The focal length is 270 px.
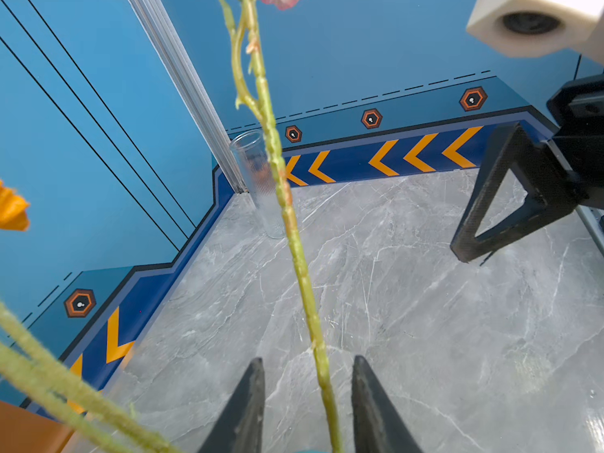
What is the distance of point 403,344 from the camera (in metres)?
0.361

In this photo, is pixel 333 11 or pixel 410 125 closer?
pixel 333 11

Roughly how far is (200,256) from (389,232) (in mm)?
421

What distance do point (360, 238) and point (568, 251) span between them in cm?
29.6

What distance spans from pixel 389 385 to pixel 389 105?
49.0 centimetres

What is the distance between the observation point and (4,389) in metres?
0.391

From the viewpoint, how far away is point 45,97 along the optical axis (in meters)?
0.435

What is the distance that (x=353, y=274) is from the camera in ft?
1.518

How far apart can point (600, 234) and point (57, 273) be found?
2.624ft

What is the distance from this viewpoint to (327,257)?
1.668 feet

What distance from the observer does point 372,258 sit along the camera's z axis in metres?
0.472

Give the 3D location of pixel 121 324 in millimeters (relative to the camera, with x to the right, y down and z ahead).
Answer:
(-340, 170, 532)

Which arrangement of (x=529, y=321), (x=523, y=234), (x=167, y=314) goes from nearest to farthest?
(x=523, y=234), (x=529, y=321), (x=167, y=314)

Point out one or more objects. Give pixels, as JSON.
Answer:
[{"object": "pink rose stem", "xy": [309, 298]}, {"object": "clear ribbed glass", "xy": [257, 179]}]

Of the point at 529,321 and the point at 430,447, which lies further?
the point at 529,321

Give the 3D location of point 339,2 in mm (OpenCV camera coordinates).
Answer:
(69, -378, 477)

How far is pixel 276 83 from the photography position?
0.613 metres

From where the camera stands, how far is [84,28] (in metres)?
0.482
